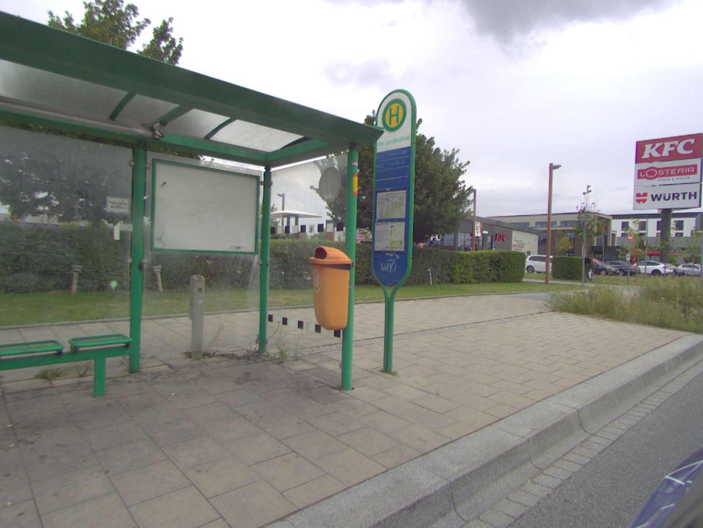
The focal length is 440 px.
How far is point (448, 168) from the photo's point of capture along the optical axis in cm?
1640

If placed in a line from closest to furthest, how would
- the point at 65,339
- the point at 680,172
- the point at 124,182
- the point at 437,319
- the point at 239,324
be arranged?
the point at 124,182, the point at 65,339, the point at 239,324, the point at 437,319, the point at 680,172

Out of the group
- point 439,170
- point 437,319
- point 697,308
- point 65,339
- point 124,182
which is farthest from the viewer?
point 439,170

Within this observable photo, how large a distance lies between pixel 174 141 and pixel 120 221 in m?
0.94

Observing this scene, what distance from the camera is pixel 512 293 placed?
14756 mm

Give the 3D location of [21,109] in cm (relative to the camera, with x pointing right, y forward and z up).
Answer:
(-259, 329, 117)

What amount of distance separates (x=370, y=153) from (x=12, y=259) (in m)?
8.37

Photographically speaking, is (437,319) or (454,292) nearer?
(437,319)

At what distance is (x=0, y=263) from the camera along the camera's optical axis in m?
8.39

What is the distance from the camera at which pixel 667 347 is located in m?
6.98

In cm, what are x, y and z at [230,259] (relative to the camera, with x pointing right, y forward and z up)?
(-334, 1197, 11)

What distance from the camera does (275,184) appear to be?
519cm

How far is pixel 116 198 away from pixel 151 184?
36cm

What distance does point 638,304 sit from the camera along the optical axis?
10362mm

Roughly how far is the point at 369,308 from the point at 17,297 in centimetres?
672

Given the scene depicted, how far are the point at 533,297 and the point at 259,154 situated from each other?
10.9 meters

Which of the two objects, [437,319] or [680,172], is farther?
[680,172]

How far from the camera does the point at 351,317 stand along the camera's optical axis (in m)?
8.18

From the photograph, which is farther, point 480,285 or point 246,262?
point 480,285

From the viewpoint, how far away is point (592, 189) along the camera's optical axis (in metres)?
29.8

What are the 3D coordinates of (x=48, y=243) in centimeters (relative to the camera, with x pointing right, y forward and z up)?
(-640, 892, 42)

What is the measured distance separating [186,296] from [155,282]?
1.39m

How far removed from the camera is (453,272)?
748 inches
